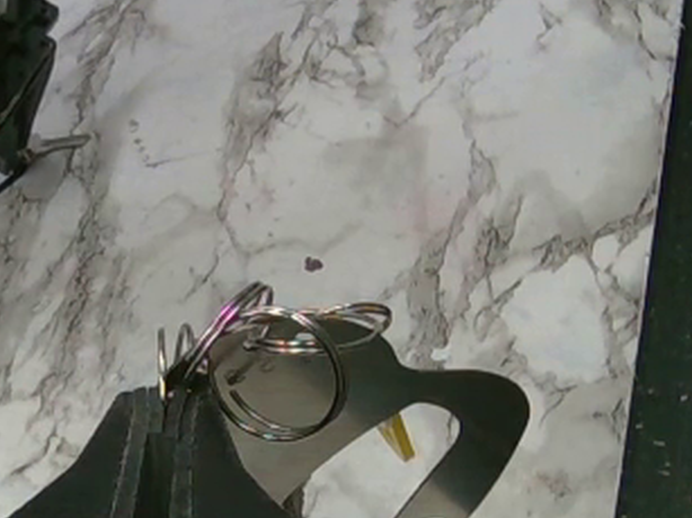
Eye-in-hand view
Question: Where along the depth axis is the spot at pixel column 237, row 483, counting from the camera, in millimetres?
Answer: Maybe 101 millimetres.

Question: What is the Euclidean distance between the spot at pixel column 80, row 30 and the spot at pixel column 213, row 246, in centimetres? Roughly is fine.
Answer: I'd say 22 centimetres.

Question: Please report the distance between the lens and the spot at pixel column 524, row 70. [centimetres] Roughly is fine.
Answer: I'd estimate 45 centimetres.

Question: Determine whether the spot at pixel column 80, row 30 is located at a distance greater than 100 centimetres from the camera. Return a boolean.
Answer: false

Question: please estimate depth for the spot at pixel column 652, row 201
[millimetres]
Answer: That's 394 millimetres.

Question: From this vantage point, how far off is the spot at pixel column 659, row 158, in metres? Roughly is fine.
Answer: 0.41 metres.

